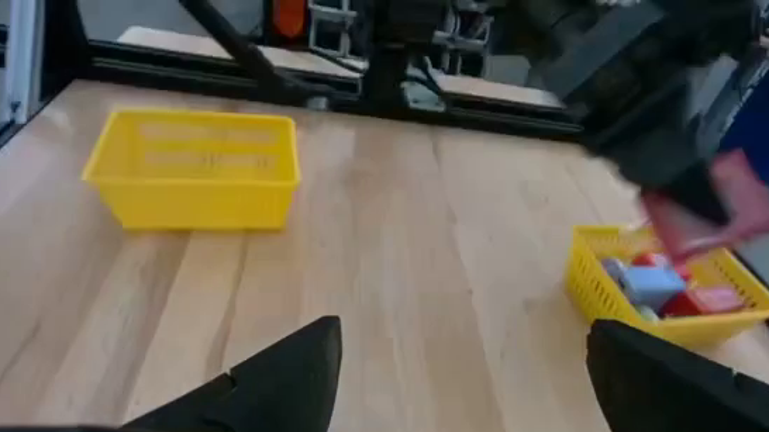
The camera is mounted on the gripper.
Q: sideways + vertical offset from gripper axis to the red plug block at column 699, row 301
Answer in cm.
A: Right 21.8 centimeters, then down 10.9 centimeters.
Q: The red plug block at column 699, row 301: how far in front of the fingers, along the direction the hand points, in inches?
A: Around 9.3 inches.
